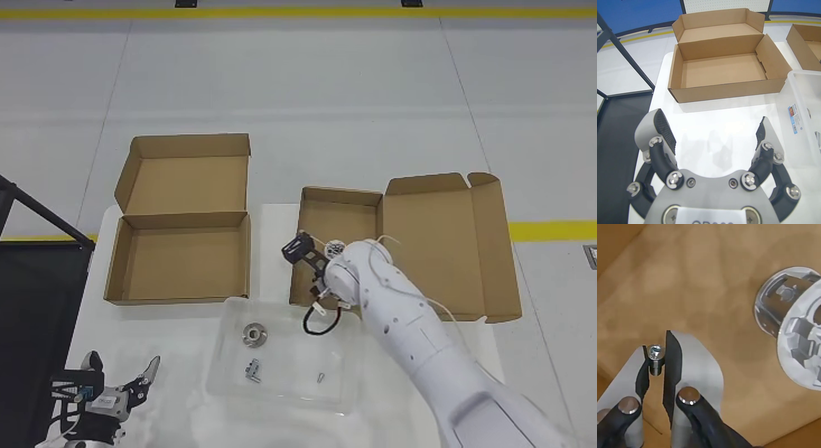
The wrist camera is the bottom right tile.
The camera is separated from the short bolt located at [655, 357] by 11.4 centimetres.
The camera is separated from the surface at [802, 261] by 14.9 centimetres.
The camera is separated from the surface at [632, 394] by 8.7 centimetres.
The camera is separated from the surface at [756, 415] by 20.4 centimetres.
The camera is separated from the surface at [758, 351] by 17.4 centimetres.
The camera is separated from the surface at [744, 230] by 13.7 centimetres.
